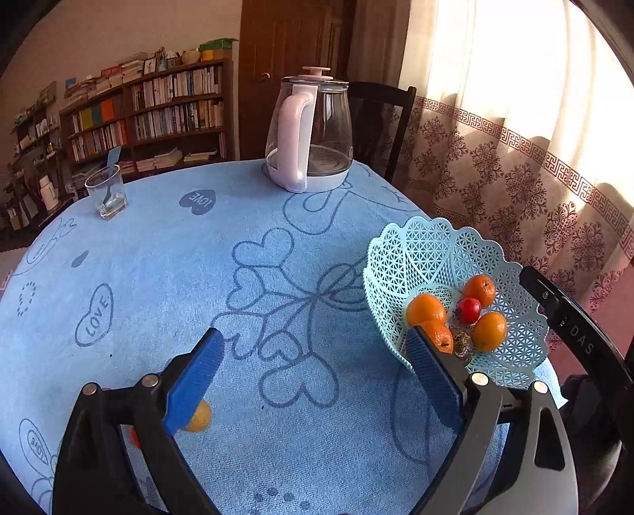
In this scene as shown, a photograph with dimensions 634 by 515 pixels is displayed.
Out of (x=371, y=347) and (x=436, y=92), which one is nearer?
(x=371, y=347)

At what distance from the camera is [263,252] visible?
0.901ft

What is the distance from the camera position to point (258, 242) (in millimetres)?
286

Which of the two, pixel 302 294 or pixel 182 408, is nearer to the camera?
pixel 182 408

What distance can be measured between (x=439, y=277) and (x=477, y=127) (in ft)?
2.364

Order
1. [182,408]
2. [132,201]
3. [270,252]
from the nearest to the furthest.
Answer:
[182,408] < [270,252] < [132,201]

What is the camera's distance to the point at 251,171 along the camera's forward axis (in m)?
0.432

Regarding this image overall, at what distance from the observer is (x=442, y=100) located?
2.505ft

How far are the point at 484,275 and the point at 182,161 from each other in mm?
2001

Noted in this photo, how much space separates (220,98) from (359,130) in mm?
1040

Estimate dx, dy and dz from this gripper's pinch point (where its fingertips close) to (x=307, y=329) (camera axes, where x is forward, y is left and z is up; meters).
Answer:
(0.081, 0.006, -0.026)

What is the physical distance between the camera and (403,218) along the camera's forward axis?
352 mm

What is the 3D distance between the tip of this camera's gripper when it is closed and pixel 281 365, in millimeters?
78

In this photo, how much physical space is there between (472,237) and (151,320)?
14.73 inches

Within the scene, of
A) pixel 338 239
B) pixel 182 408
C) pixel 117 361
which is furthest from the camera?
pixel 338 239

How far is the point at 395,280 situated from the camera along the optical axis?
0.815 ft

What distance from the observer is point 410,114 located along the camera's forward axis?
2.993ft

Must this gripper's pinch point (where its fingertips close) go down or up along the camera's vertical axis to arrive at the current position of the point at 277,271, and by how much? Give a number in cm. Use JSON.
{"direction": "up", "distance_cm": 2.4}

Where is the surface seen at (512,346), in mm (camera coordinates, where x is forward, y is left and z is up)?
(180, -206, -88)

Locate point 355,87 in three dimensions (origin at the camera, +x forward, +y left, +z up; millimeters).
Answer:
(999, -208, 881)

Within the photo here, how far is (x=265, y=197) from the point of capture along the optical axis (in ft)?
1.203

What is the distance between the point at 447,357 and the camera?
0.257 feet

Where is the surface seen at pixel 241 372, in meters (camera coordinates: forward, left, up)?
(0.176, 0.059, -0.090)

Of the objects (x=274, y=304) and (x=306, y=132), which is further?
(x=306, y=132)

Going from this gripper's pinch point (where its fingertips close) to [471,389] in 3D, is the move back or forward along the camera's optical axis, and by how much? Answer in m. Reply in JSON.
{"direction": "back", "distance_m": 0.070}

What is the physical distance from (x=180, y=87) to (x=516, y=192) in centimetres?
200.2

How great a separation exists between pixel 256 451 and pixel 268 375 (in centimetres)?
6.4
